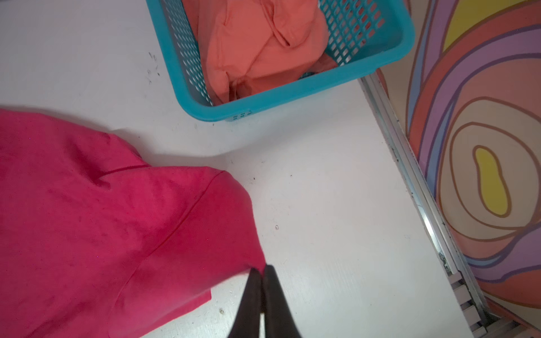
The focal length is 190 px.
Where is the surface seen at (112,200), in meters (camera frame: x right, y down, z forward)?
(-0.187, 0.038, 0.239)

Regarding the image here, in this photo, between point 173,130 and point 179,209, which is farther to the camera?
point 173,130

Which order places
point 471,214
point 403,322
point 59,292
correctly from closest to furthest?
point 59,292 → point 403,322 → point 471,214

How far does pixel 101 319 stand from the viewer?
0.733 feet

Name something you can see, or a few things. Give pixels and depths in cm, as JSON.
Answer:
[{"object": "teal basket", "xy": [292, 91], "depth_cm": 18.5}, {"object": "coral-orange t-shirt", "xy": [257, 44], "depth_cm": 23.4}]

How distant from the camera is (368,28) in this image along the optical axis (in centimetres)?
24.0

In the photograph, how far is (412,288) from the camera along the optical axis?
268mm

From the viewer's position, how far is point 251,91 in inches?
9.40

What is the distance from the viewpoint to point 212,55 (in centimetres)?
23.3

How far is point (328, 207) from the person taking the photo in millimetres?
277

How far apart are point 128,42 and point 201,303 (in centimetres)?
37.2

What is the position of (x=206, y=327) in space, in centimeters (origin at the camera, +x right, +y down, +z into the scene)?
(-7.0, 19.2, 24.3)

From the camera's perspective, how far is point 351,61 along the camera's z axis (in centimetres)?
27.3

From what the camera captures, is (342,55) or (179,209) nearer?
(179,209)

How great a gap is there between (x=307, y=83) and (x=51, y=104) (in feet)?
1.173

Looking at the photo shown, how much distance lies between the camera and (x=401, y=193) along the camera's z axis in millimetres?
287

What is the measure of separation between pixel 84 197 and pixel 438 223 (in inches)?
20.59
